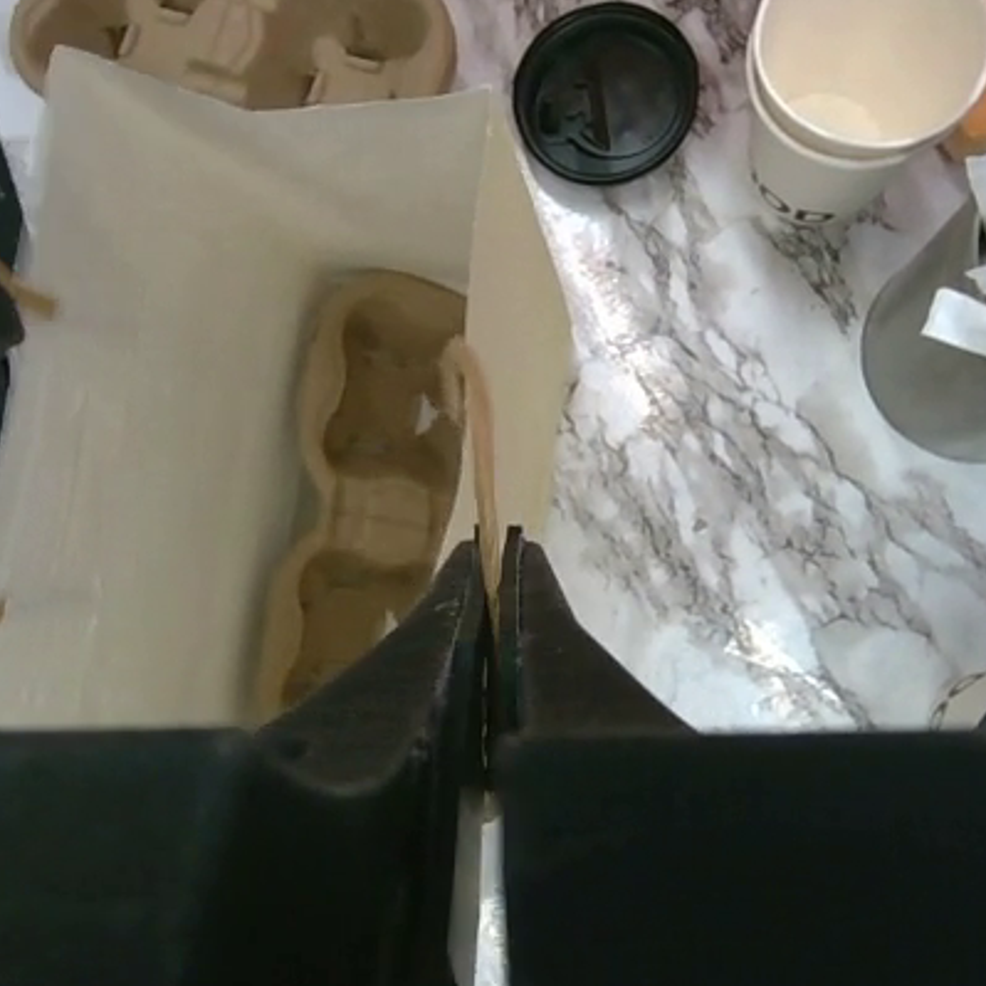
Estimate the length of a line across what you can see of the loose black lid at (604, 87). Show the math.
Actual size ≈ 9.2 cm
Edge pixels: (578, 10), (635, 179)
Apparent size = √((635 − 578)² + (179 − 10)²) = 178 px
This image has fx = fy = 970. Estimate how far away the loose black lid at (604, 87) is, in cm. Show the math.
Depth = focal length × actual size ÷ apparent size = 970 × 9.2 ÷ 178 = 50.1 cm
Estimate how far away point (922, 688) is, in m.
0.452
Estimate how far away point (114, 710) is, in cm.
28.9
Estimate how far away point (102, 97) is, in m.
0.242
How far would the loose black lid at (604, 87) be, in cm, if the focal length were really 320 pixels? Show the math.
Depth = focal length × actual size ÷ apparent size = 320 × 9.2 ÷ 178 = 16.5 cm
